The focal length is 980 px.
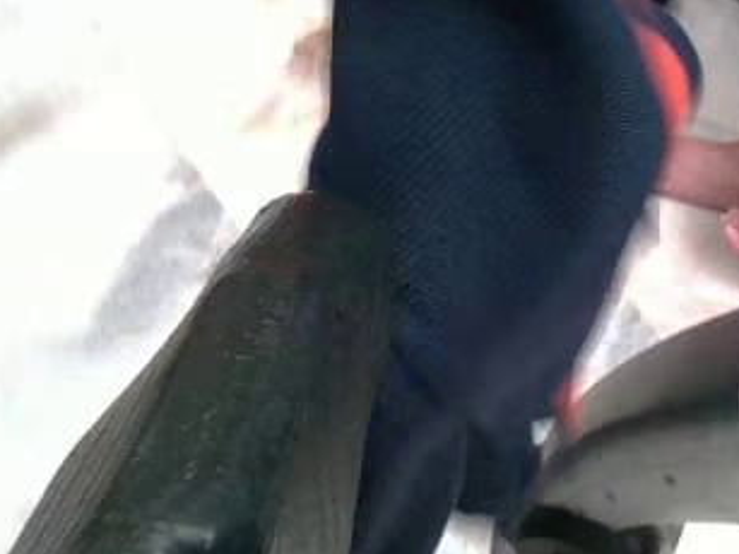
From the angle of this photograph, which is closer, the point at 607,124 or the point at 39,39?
the point at 607,124

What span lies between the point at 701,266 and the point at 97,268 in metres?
0.642

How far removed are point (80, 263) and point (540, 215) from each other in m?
0.882

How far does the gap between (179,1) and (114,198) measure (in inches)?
10.48

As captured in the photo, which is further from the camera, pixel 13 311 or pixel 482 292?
pixel 13 311

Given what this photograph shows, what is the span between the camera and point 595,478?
445mm

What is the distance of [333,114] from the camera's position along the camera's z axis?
0.355 feet

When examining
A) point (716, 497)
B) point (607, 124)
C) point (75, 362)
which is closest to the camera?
point (607, 124)

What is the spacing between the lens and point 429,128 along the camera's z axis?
0.100 m

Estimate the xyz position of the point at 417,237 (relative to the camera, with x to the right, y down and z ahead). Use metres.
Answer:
(0.005, -0.004, 0.100)

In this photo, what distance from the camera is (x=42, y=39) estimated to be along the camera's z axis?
103.8 cm

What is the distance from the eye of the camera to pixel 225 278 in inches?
3.13

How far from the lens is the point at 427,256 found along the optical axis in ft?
0.327

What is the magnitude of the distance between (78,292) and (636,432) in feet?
2.083

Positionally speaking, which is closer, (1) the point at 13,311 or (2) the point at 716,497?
(2) the point at 716,497

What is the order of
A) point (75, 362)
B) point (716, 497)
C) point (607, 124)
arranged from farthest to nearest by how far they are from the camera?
1. point (75, 362)
2. point (716, 497)
3. point (607, 124)

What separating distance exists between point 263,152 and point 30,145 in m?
0.219

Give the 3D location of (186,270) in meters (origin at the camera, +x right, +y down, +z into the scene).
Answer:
(-0.168, -0.009, 0.958)

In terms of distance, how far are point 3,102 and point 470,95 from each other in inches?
38.46

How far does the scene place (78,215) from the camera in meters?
0.959

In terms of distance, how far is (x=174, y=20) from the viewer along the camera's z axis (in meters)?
1.089

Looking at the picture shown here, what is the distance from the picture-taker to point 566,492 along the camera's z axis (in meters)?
0.472

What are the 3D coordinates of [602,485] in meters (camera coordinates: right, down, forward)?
(0.108, 0.096, 0.444)
